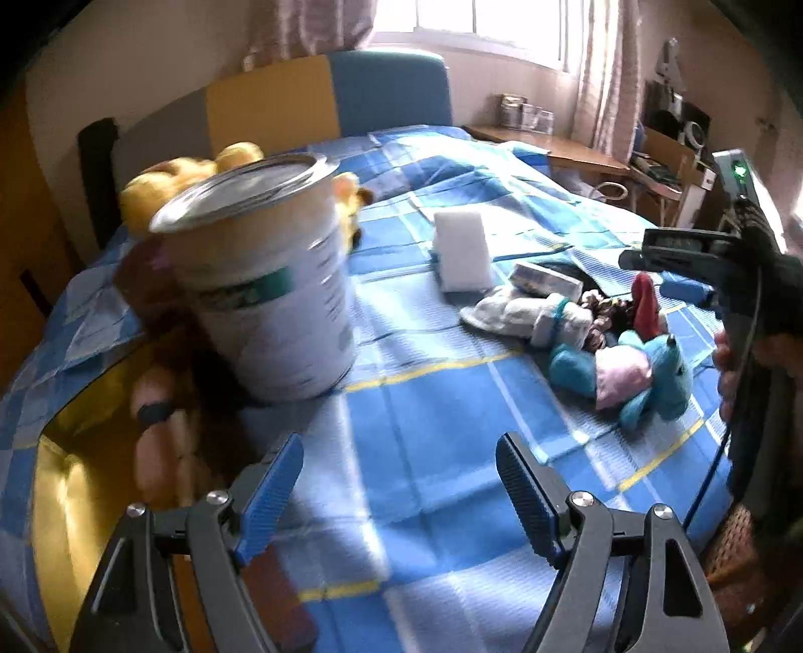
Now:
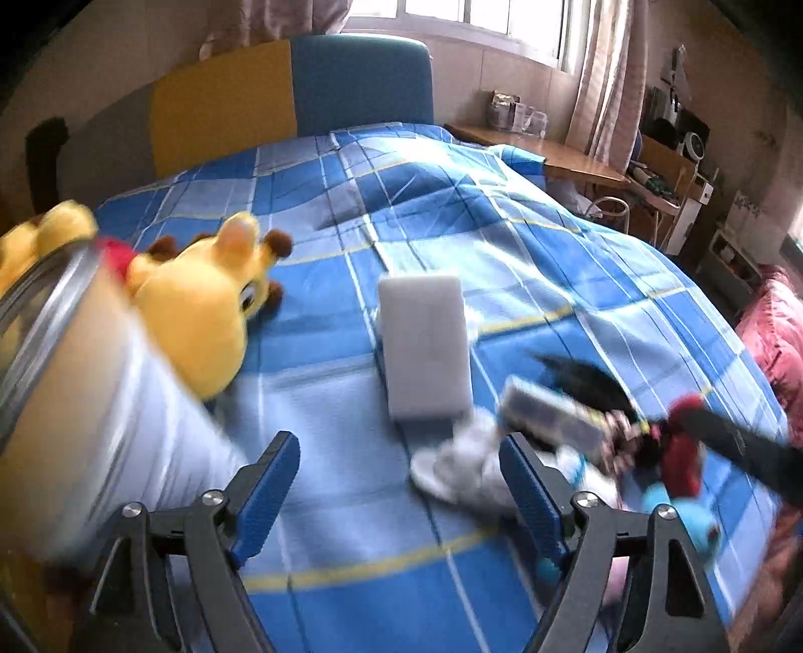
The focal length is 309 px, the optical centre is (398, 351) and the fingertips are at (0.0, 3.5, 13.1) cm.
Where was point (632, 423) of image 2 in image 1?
[605, 298]
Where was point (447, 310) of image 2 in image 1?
[475, 229]
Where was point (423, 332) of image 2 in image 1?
[462, 241]
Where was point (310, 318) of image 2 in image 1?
[384, 247]
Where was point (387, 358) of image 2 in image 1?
[440, 260]
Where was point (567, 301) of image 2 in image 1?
[559, 242]
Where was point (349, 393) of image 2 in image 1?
[417, 282]
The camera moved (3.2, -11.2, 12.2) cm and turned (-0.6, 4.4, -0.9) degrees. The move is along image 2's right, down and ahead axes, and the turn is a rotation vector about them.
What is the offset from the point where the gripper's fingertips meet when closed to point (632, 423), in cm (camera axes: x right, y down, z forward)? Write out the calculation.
Match in image 1: (605, 298)
Lens distortion: too large to triangulate
Estimated depth ~ 18.3 cm
Right of the camera ~ 18.1 cm
Down from the camera ~ 5.5 cm
Offset = (right, down, depth) - fingertips = (18.1, 5.5, 18.3) - (0.0, 3.5, 13.1) = (18.1, 2.0, 5.2) cm
Between the fingers? no
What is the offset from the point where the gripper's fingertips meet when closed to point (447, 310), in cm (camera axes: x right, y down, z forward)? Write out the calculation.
Match in image 1: (475, 229)
Lens distortion: too large to triangulate
Estimated depth ~ 20.4 cm
Right of the camera = (x - centre x) * depth / focal length = (447 - 398) * 20.4 / 309 = 3.2 cm
Down from the camera = (y - centre y) * depth / focal length = (310 - 351) * 20.4 / 309 = -2.7 cm
Offset = (right, down, depth) - fingertips = (3.2, -2.7, 20.4) - (0.0, 3.5, 13.1) = (3.2, -6.2, 7.3) cm
Between the fingers? no
